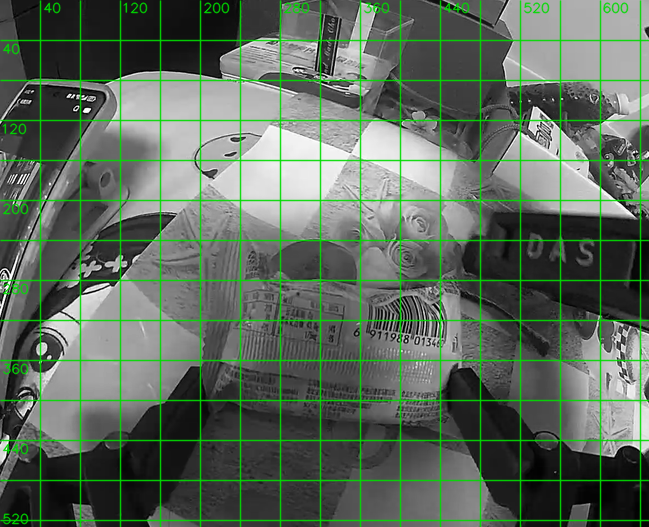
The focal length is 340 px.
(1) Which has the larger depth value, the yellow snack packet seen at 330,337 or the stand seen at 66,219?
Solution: stand
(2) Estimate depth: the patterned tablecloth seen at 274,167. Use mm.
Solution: 179
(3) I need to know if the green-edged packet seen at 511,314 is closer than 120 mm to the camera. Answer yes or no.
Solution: no
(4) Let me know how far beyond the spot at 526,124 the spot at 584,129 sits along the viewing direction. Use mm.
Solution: 72
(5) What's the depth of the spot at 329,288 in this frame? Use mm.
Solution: 111
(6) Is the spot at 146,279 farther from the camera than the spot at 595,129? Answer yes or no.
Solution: no
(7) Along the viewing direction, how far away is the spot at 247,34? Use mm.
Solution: 344
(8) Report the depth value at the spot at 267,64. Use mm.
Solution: 265
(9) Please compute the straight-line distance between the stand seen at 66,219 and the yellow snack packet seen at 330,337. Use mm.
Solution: 149
